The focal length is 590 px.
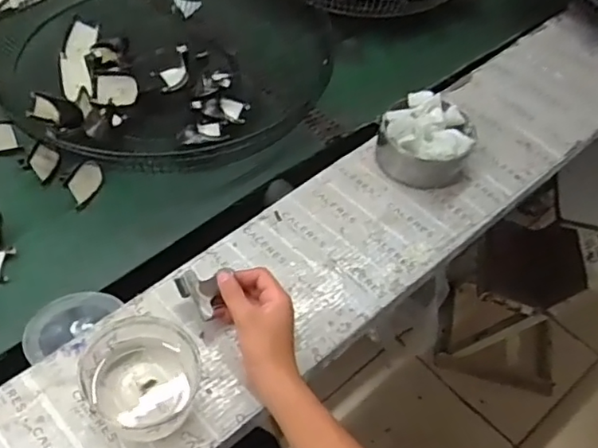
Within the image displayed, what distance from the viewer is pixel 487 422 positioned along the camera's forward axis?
1583 mm

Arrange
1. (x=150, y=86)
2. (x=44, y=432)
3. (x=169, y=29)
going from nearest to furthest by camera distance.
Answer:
(x=44, y=432) → (x=150, y=86) → (x=169, y=29)

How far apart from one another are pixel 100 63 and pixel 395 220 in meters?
0.465

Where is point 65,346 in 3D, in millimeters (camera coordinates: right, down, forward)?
(-257, 134, 610)

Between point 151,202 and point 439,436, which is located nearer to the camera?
point 151,202

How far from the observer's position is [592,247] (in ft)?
4.172

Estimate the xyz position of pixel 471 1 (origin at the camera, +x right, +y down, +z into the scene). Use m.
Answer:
(0.315, -0.408, 1.233)

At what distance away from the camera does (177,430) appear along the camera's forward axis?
56.7cm

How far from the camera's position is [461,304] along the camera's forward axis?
68.46 inches

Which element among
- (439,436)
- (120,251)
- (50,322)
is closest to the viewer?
(50,322)

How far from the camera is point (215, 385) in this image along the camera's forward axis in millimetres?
606

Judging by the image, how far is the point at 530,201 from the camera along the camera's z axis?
7.321 ft

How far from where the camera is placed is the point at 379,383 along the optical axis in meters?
1.654

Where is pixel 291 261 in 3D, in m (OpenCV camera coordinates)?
(-0.011, 0.048, 0.718)

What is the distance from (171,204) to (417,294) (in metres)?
0.734

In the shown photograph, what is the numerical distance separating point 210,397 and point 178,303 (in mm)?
117

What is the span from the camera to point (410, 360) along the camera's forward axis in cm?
164.3

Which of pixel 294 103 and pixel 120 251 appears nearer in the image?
pixel 120 251

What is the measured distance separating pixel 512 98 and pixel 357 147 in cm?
28.0

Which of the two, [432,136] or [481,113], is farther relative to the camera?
[481,113]

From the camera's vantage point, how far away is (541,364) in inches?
65.29

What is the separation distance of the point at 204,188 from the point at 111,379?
0.302 m

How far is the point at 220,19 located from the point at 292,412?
28.12 inches
